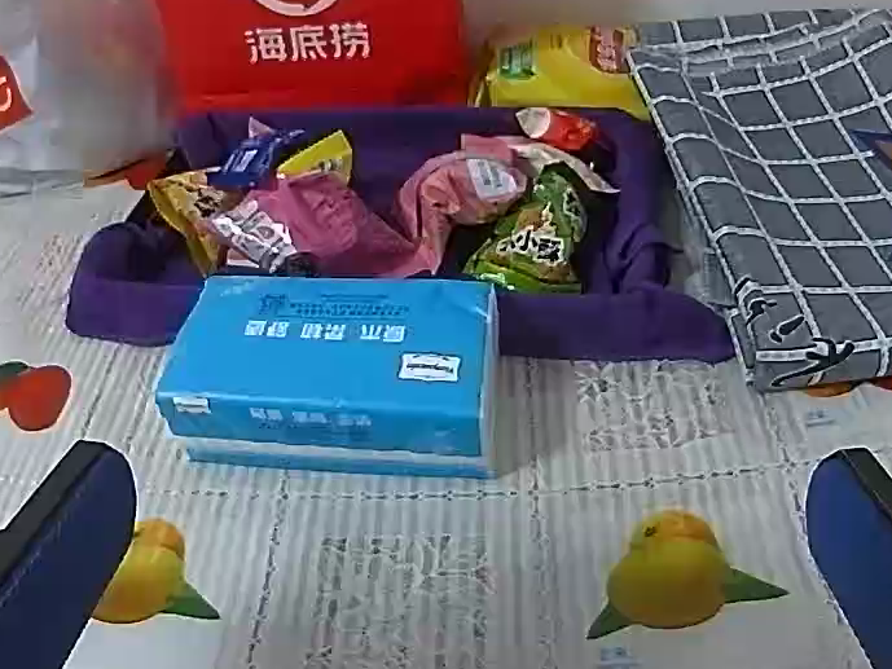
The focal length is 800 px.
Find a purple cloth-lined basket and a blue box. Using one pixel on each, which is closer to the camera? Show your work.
Purple cloth-lined basket: pixel (135, 278), depth ≈ 47.4 cm
Blue box: pixel (286, 372), depth ≈ 34.9 cm
Depths: 34.9 < 47.4
Answer: blue box
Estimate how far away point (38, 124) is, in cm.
55.1
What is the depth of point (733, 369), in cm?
40.8
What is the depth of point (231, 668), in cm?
28.4
